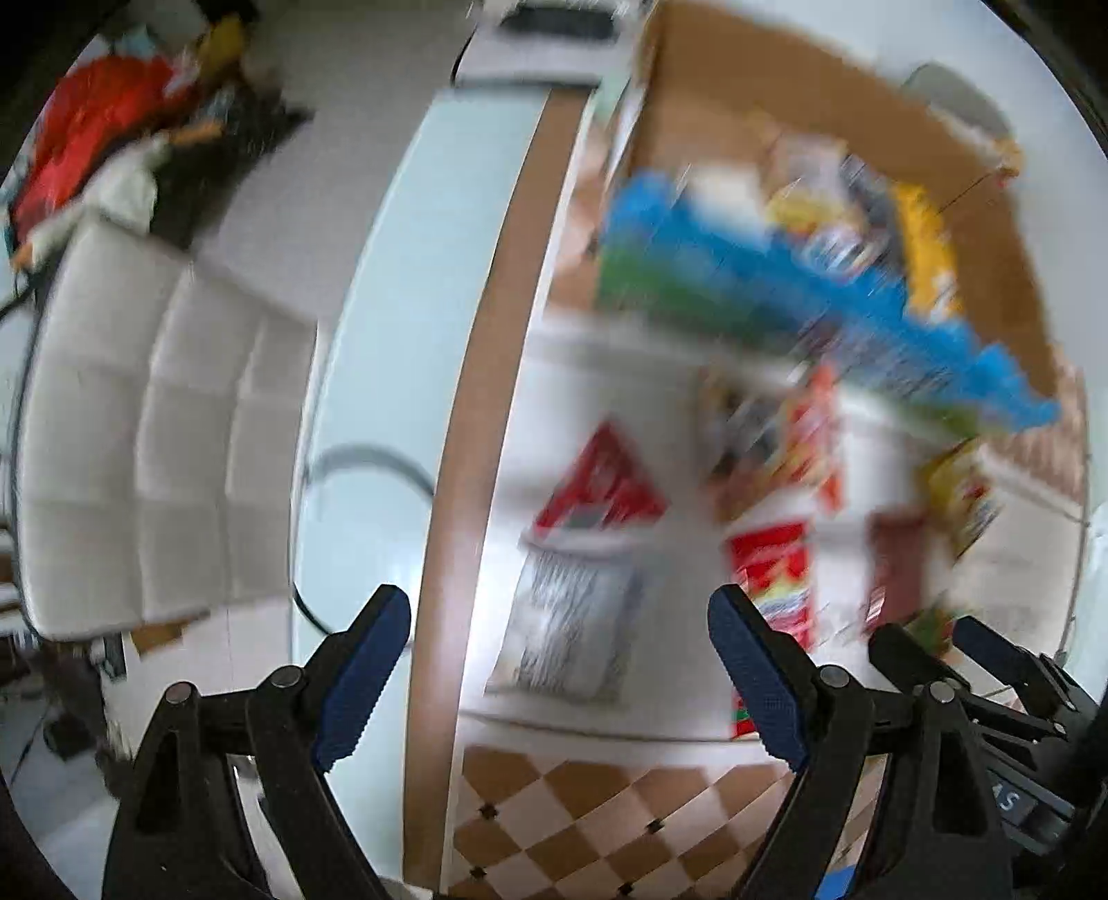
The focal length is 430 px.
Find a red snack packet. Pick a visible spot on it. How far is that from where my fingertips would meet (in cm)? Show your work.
Where the fingertips would meet: at (556, 582), depth: about 13.1 cm
Red snack packet: at (606, 489), depth: about 22.7 cm
Ahead = object depth - fingertip depth = 22.7 - 13.1 = 9.6 cm
Right of the fingertips: about 2.7 cm
Down from the fingertips: about -2.5 cm
Straight-line distance = sqrt(ahead^2 + right^2 + down^2) = sqrt(9.6^2 + 2.7^2 + (-2.5)^2) = 10.3 cm
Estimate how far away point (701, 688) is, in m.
0.22
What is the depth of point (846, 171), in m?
0.22
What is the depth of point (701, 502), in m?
0.23
